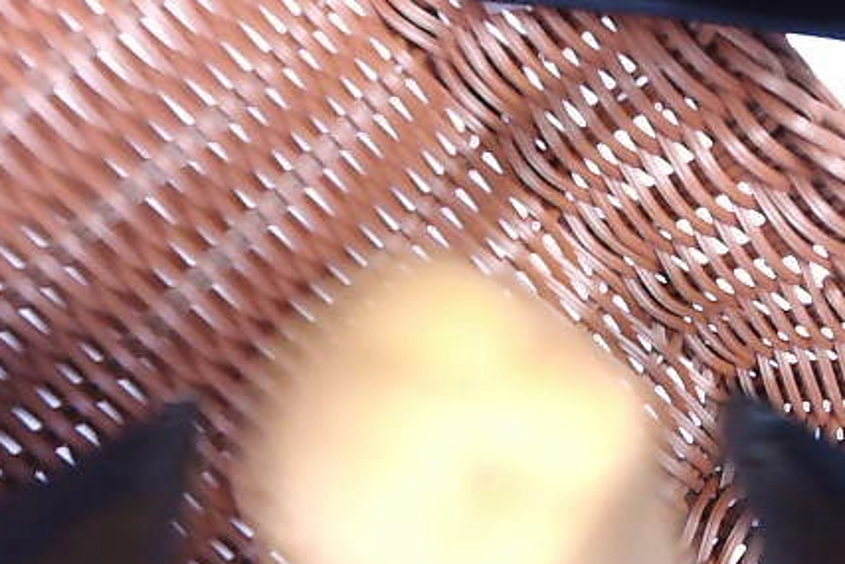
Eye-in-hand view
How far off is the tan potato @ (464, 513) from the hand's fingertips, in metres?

0.046 metres from the fingertips.

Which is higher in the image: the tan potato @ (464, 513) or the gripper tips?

The gripper tips are higher in the image.

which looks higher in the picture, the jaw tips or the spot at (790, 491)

The jaw tips are higher in the picture.

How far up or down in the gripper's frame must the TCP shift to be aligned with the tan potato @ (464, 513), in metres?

Go 0.038 metres down.

